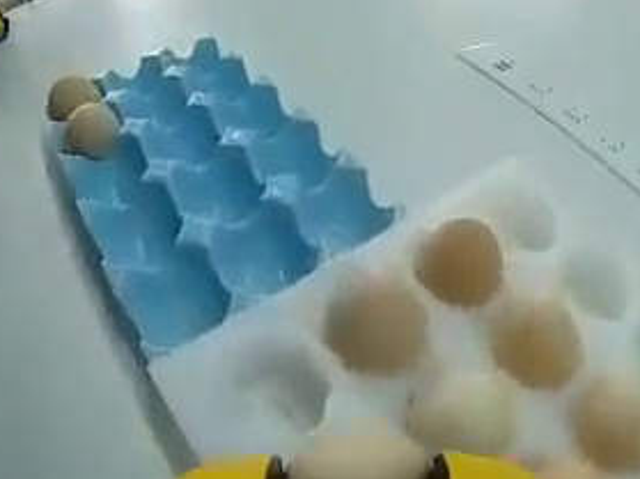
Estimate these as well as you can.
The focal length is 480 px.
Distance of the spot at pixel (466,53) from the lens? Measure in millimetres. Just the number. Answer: 419
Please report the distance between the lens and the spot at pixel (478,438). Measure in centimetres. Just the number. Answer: 15.7
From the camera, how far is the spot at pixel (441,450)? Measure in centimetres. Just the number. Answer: 16.0
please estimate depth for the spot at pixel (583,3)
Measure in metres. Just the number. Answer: 0.551
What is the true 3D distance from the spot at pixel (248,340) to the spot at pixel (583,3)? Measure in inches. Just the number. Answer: 25.8
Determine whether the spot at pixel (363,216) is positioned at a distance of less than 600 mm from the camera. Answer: yes
